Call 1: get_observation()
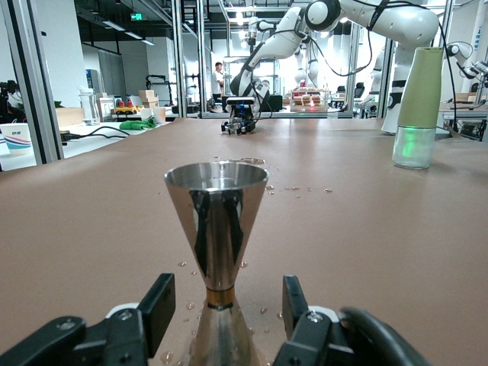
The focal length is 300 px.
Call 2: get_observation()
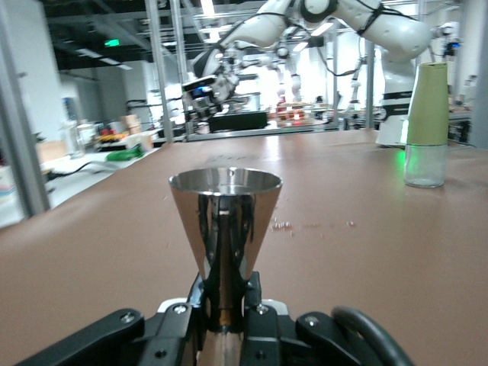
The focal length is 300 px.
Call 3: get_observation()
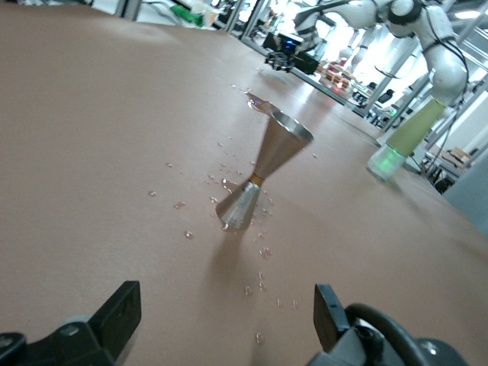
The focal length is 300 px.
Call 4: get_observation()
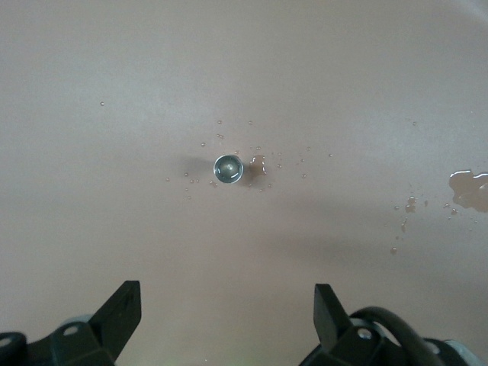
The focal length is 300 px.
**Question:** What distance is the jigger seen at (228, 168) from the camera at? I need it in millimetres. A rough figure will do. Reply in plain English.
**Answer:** From the viewpoint of this photo, the jigger seen at (228, 168) is 498 millimeters away.

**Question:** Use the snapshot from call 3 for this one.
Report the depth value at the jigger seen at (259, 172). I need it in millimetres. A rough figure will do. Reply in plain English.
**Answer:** Along the camera's viewing axis, the jigger seen at (259, 172) is 284 millimeters out.

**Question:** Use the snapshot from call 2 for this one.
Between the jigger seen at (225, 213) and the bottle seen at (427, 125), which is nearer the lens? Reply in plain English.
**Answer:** In the depth comparison of the bottle seen at (427, 125) and the jigger seen at (225, 213), the closer one is the jigger.

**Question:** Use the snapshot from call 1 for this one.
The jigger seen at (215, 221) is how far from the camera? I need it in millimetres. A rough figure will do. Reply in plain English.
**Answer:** The range from the camera to the jigger seen at (215, 221) is 119 millimeters.

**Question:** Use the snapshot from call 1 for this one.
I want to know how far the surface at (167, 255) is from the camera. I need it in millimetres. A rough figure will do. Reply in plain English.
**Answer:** Along the camera's viewing axis, the surface at (167, 255) is 291 millimeters out.

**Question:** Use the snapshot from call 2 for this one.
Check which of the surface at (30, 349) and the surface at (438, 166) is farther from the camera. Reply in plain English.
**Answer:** Of the surface at (30, 349) and the surface at (438, 166), the camera is farther from the surface at (438, 166).

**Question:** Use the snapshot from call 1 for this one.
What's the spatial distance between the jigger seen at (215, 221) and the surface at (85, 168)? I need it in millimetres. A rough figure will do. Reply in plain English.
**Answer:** The actual distance between the jigger seen at (215, 221) and the surface at (85, 168) is close to 600 millimeters.

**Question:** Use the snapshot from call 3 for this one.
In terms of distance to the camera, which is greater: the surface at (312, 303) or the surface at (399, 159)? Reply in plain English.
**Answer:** Comparing the surface at (312, 303) with the surface at (399, 159), the object at greater depth is the surface at (399, 159).

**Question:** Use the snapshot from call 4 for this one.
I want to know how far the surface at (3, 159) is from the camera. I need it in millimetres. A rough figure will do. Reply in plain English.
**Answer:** The camera sees the surface at (3, 159) at a depth of 598 millimeters.

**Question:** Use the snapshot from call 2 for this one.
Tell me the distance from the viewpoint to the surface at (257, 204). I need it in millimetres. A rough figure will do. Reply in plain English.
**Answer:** From where the picture was taken, the surface at (257, 204) is about 113 millimeters away.

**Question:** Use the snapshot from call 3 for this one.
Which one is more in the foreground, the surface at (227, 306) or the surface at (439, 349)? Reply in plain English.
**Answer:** The nearer to the camera, of the surface at (227, 306) and the surface at (439, 349), is the surface at (439, 349).

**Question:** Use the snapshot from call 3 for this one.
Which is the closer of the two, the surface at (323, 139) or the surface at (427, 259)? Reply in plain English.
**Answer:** Of the two, the surface at (323, 139) and the surface at (427, 259), the one nearest the camera is the surface at (427, 259).

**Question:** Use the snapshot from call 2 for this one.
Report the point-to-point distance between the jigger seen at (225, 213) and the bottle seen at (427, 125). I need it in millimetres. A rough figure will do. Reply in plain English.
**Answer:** Straight-line distance, the jigger seen at (225, 213) to the bottle seen at (427, 125): 577 millimeters.

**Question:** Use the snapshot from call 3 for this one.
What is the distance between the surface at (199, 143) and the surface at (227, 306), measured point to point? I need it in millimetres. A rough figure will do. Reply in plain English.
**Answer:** The straight-line distance between the surface at (199, 143) and the surface at (227, 306) is 250 millimeters.

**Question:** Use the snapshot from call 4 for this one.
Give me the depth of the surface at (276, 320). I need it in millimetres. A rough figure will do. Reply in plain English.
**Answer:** The surface at (276, 320) has a depth from the camera of 647 millimeters.

